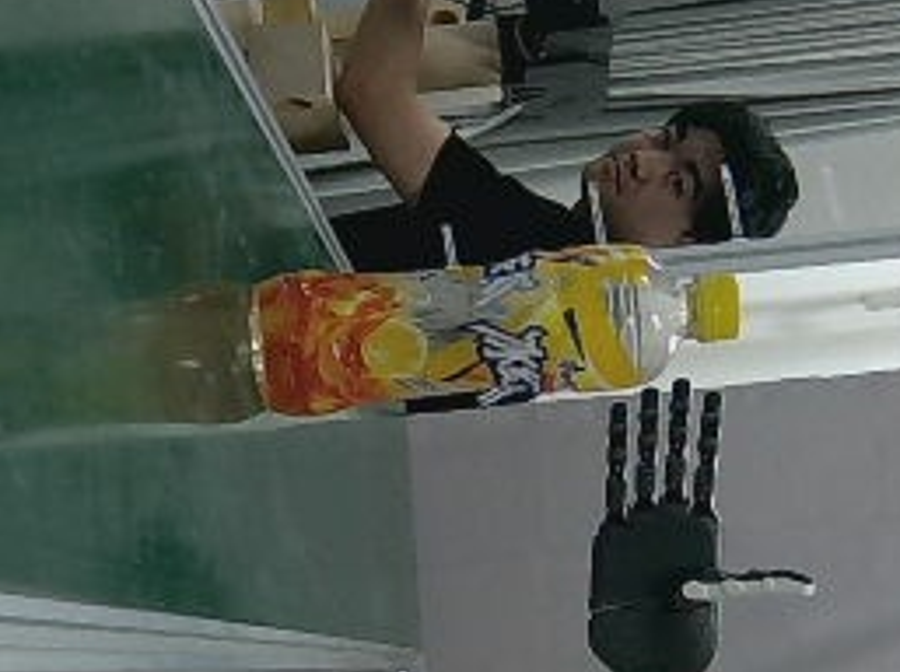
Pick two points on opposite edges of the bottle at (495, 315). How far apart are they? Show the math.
Actual size ≈ 6.3 cm
Edge pixels: (491, 266), (503, 399)
Size in pixels = √((503 − 491)² + (399 − 266)²) = 134 px
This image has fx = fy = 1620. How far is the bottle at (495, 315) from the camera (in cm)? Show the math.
Depth = focal length × actual size ÷ size in pixels = 1620 × 6.3 ÷ 134 = 76.2 cm
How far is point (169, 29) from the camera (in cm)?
60.1
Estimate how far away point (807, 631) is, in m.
1.752
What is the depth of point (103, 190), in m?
0.477
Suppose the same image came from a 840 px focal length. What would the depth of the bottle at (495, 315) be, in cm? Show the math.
Depth = focal length × actual size ÷ size in pixels = 840 × 6.3 ÷ 134 = 39.5 cm
